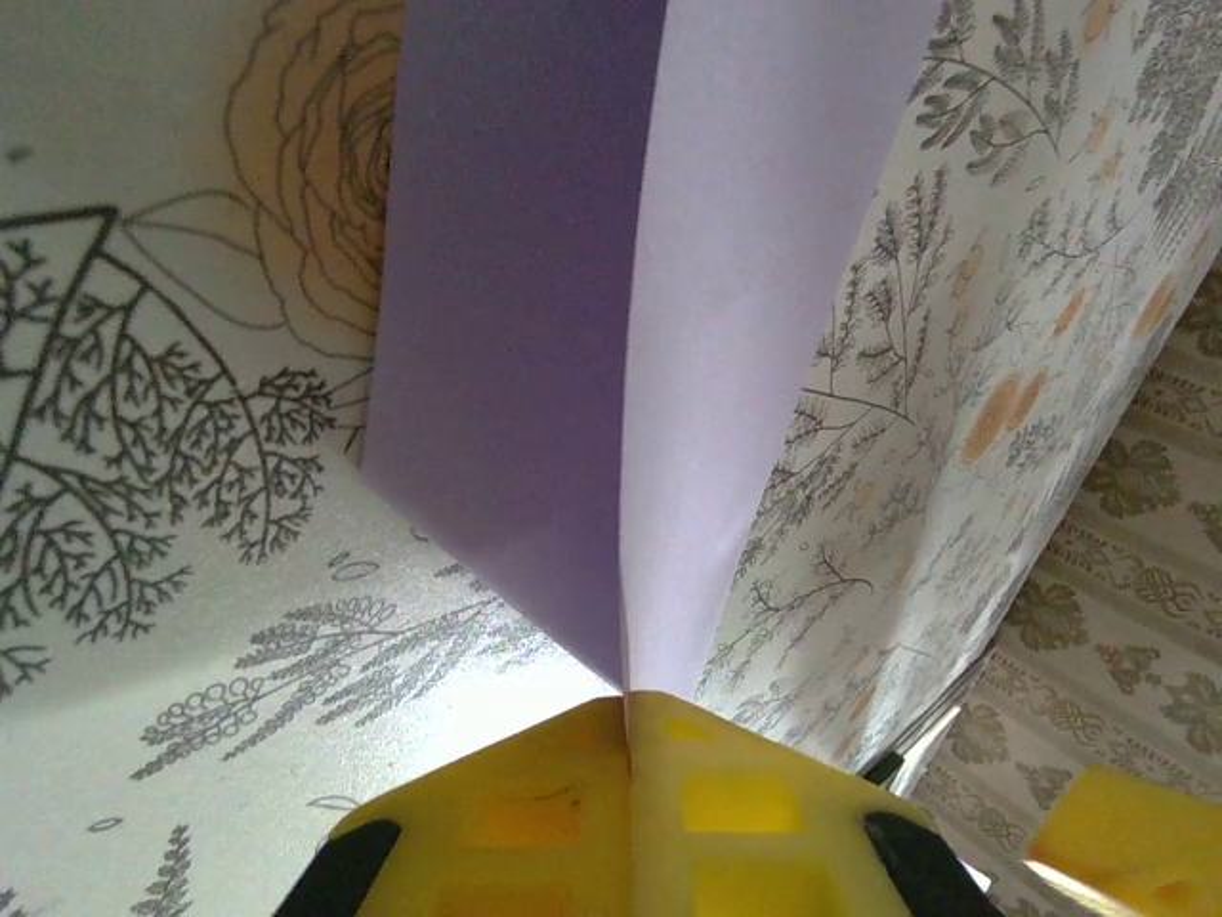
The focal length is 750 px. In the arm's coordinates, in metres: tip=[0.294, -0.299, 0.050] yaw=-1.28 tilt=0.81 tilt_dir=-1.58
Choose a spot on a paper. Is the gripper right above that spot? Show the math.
Paper: pixel (631, 186)
Going straight down, the gripper lands at: (472, 593)
Offset right in the image ≈ 0.011 m
Offset up in the image ≈ 0.064 m
Image right, in the arm's axes = (cos(yaw), sin(yaw)) = (cos(-1.28), sin(-1.28)) = (0.287, -0.958)
Image up, in the arm's axes = (-sin(yaw), cos(yaw)) = (0.958, 0.287)
Move = offset right · image right + offset up · image up = 0.011 · (0.287, -0.958) + 0.064 · (0.958, 0.287) = (0.064, 0.008) m
Target = tip + move = (0.294, -0.299) + (0.064, 0.008) = (0.358, -0.291) m
Length of the move = √(0.064² + 0.008²) = 0.064 m
Lined up (within 0.02 m)? 0.064 ≥ 0.02, so no
